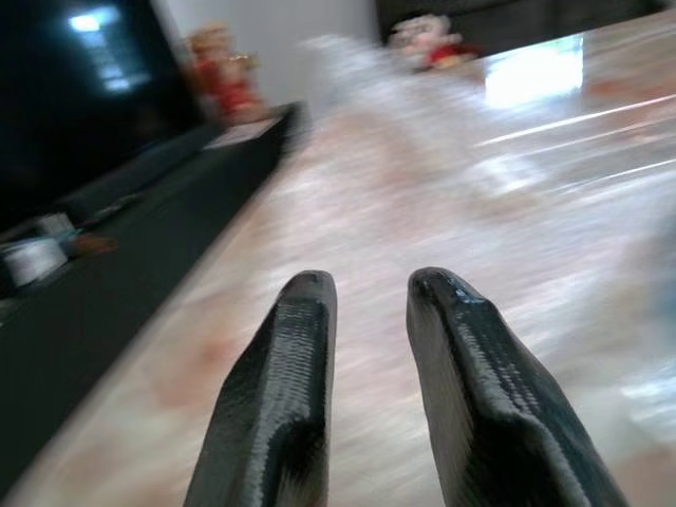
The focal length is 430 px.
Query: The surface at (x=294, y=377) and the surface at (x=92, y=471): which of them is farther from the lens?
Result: the surface at (x=92, y=471)
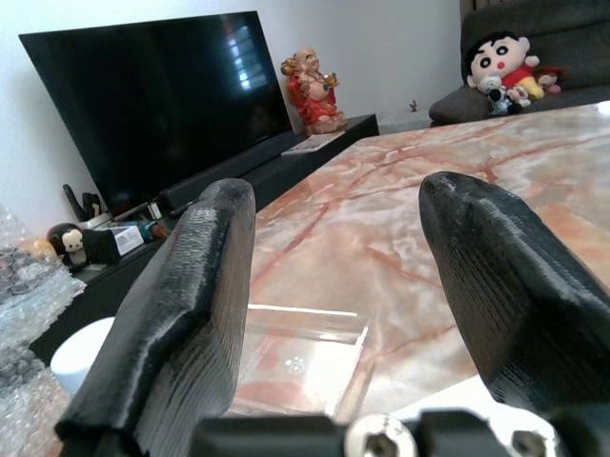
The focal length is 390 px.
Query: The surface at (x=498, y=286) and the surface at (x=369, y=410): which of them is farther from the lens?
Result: the surface at (x=369, y=410)
